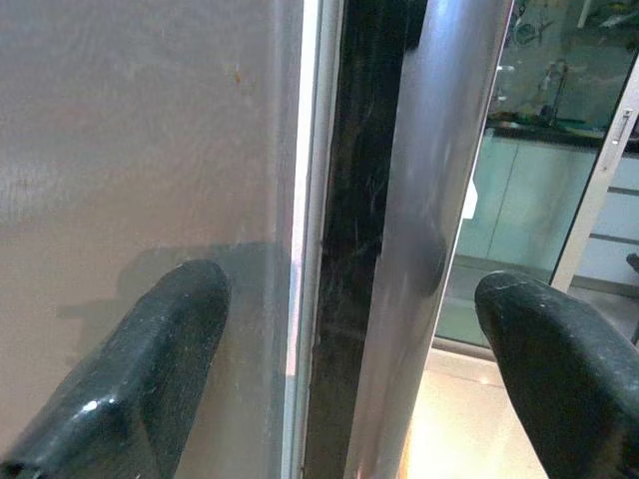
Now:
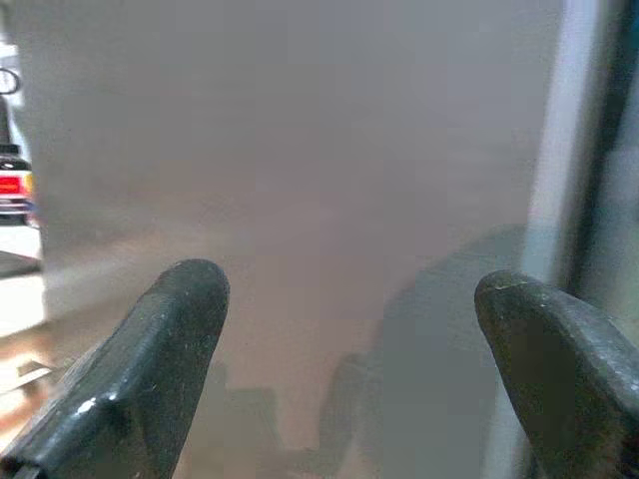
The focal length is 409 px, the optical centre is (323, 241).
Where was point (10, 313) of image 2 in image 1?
out of view
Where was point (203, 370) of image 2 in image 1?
on the gripper
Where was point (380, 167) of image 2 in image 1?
out of view
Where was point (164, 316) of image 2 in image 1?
on the gripper
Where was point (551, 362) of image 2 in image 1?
on the gripper
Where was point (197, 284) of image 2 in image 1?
on the gripper
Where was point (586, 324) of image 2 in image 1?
on the gripper
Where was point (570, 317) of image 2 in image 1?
on the gripper
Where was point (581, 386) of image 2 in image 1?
on the gripper
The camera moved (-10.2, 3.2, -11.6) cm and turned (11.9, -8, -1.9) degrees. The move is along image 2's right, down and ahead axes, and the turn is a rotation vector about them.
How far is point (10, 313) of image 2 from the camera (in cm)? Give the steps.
In image 1: out of view, so can't triangulate
Depth by eye ≈ 38.3 cm
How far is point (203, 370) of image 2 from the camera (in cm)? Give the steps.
In image 1: it moves with the camera, so can't triangulate
Depth by eye ≈ 8.8 cm
